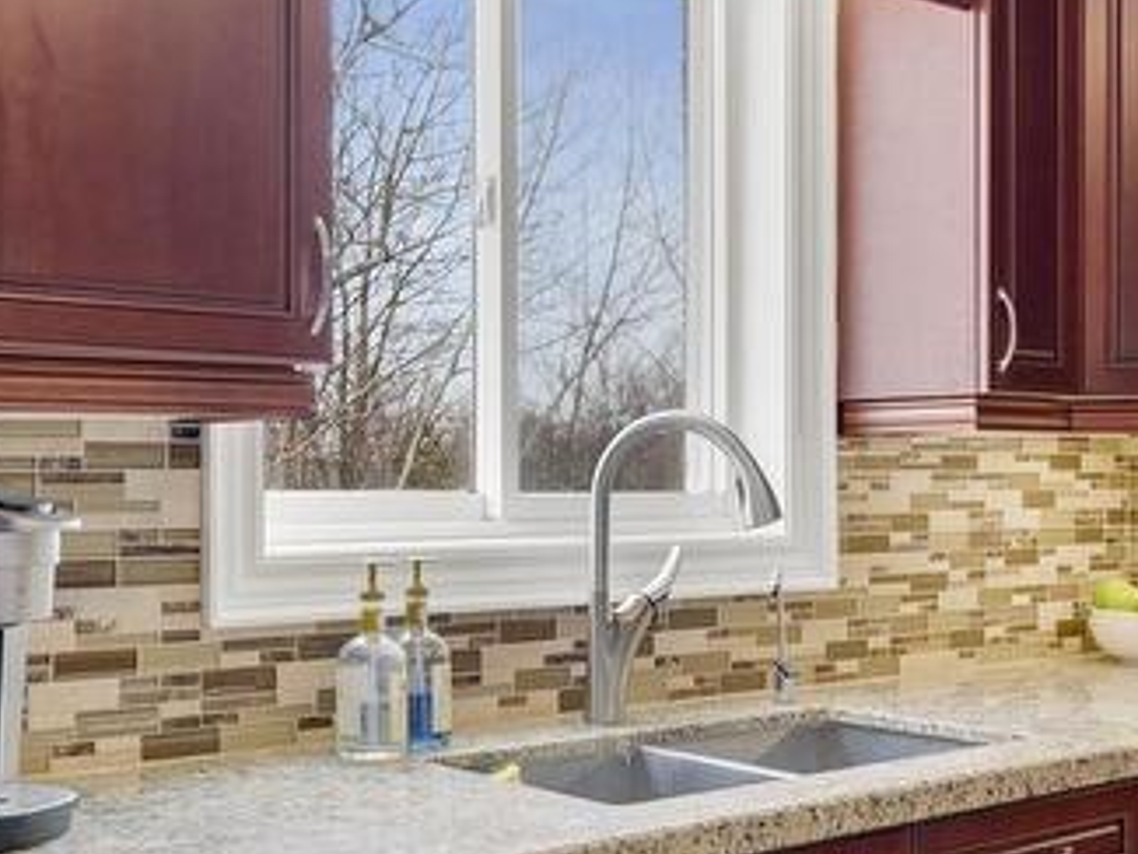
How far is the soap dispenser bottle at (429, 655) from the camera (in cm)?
208.2
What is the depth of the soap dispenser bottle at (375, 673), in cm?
202.9
